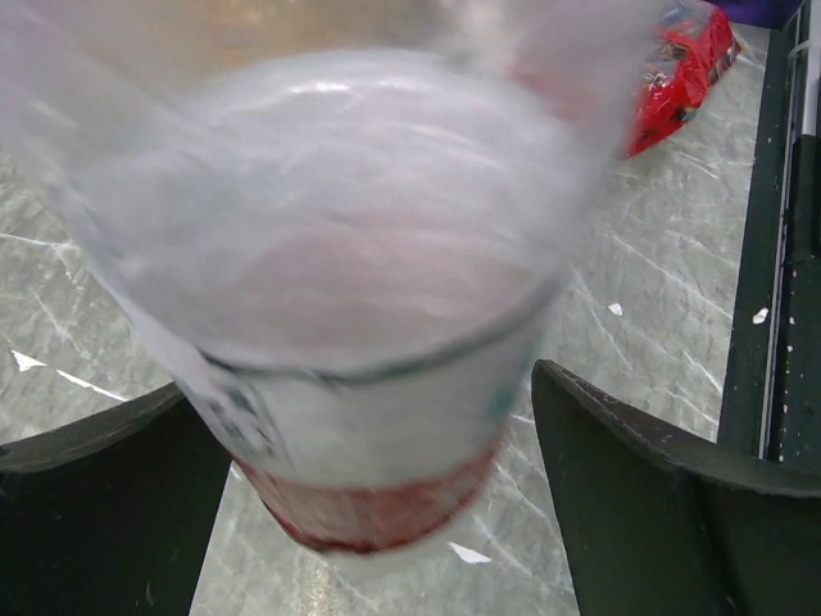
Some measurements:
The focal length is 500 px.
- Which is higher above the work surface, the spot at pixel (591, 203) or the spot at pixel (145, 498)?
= spot at pixel (145, 498)
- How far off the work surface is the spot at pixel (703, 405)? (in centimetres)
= 0.0
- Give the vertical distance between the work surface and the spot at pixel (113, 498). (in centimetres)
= 20.4
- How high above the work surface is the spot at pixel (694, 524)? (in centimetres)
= 21.7
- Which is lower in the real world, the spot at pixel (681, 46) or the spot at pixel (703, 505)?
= spot at pixel (681, 46)
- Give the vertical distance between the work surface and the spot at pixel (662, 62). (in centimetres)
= 5.4
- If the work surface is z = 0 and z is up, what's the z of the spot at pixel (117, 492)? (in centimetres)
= 20.3
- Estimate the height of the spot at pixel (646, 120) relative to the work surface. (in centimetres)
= 4.1
